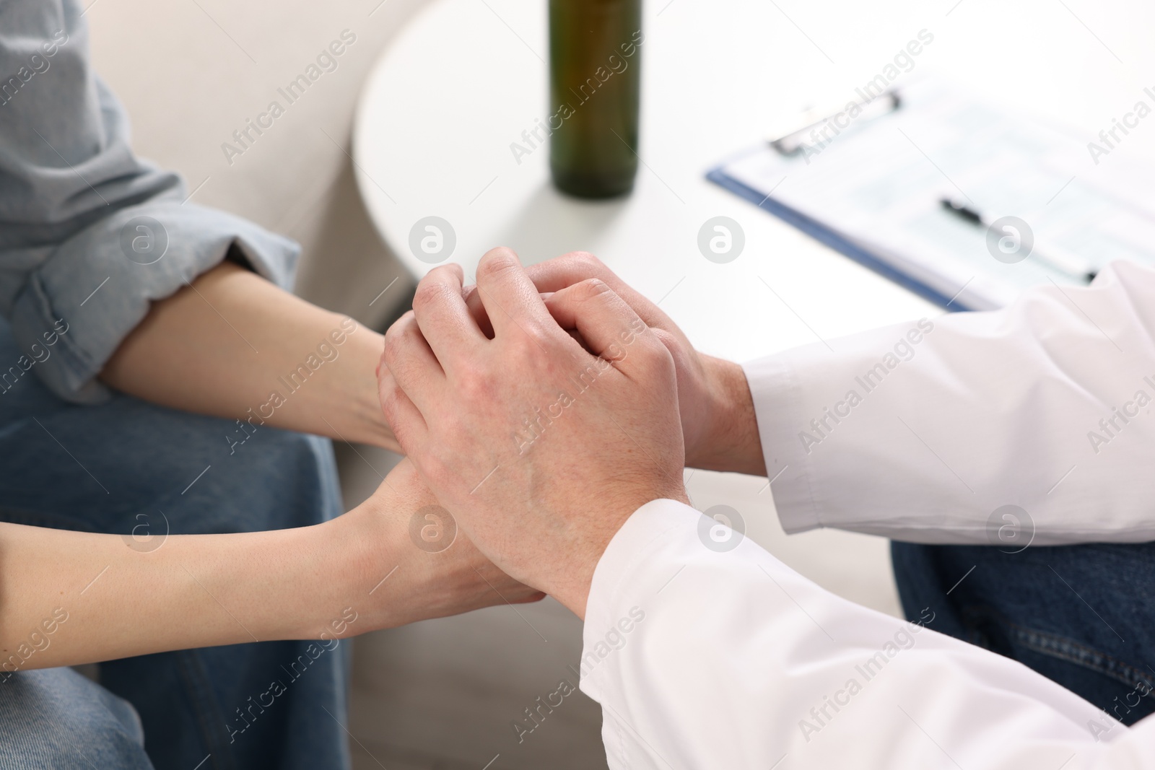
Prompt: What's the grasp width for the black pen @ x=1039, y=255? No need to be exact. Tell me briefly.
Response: About 0.01 meters, judging by the image.

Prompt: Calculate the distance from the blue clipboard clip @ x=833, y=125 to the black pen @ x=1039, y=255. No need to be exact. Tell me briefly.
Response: Best guess: 0.20 meters.

